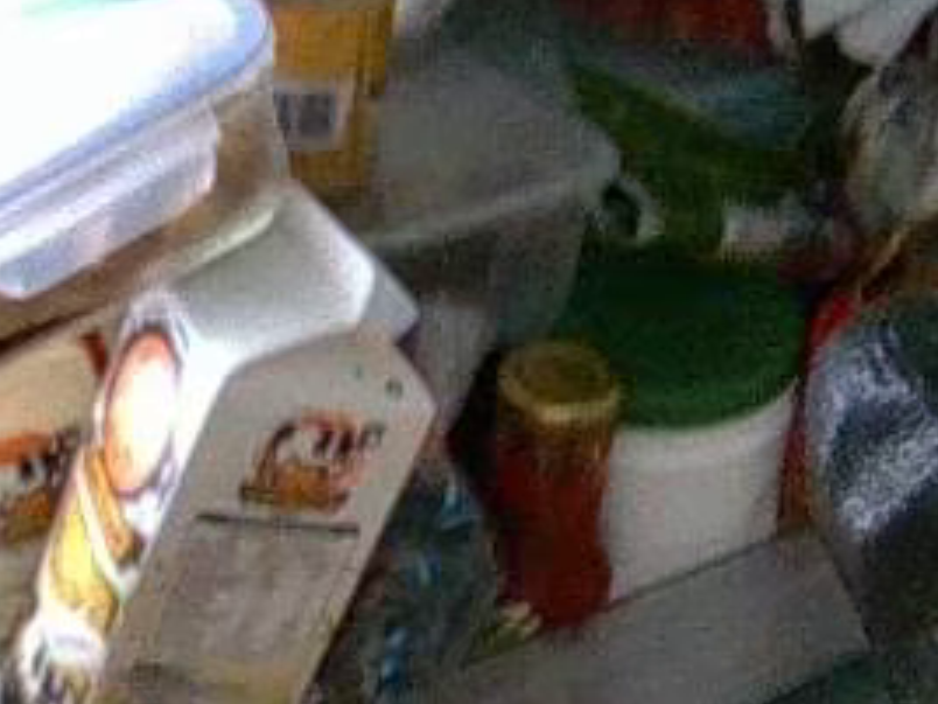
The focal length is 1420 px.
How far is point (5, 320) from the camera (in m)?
0.390
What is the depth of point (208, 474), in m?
0.403
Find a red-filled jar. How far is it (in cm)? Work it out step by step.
Pixel: (558, 387)
Edge pixels: (546, 621), (561, 345)
Size in the image = sqrt((561 - 546)^2 + (621 - 345)^2) = 276 px
Physical size ≈ 9.6 cm
Depth = focal length * physical size / size in the image = 1420 * 9.6 / 276 = 49.4 cm
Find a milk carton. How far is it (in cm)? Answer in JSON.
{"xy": [260, 408], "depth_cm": 39.6}
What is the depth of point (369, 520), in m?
0.429
